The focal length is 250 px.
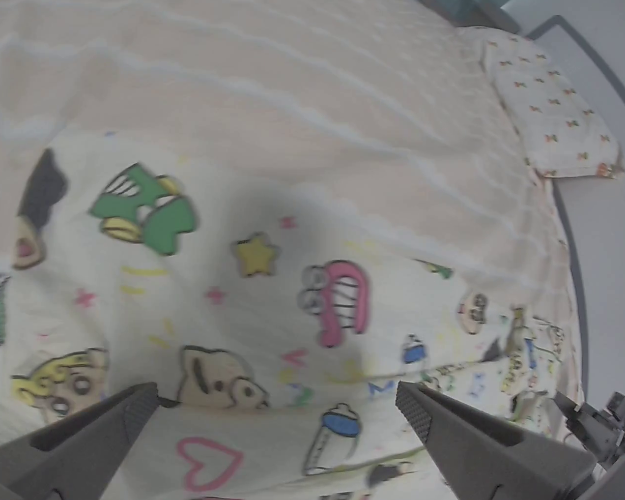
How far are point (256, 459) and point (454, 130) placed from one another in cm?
40.2

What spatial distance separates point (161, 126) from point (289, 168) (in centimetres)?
7.7

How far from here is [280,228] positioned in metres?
0.133

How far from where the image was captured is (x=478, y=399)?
17.0 cm

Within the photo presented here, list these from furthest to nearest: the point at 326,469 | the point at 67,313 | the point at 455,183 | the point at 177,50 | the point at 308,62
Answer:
the point at 455,183 → the point at 308,62 → the point at 177,50 → the point at 326,469 → the point at 67,313

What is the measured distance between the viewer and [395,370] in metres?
0.137

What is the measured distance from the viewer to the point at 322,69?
202 mm

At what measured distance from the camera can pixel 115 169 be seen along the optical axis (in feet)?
0.320

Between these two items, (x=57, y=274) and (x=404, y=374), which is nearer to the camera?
(x=57, y=274)

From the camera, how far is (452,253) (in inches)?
8.37

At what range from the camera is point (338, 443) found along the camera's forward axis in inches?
4.23

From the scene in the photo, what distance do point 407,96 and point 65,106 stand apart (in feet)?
1.053

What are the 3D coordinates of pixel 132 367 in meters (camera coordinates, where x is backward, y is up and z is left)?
(-0.080, -0.048, 0.071)

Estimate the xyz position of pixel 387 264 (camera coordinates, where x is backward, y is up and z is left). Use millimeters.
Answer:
(-164, -9, -49)

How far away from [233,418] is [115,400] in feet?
0.167

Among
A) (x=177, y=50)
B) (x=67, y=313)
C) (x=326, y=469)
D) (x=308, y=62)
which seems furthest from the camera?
(x=308, y=62)

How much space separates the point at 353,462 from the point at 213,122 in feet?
0.665

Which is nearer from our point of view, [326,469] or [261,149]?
[326,469]

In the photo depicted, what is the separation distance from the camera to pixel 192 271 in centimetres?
10.5

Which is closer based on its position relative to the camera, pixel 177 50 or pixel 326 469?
pixel 326 469

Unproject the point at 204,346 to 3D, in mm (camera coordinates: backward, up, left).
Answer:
(-98, -42, 46)

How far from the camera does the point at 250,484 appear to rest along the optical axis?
0.082 metres

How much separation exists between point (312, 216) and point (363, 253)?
0.130 ft
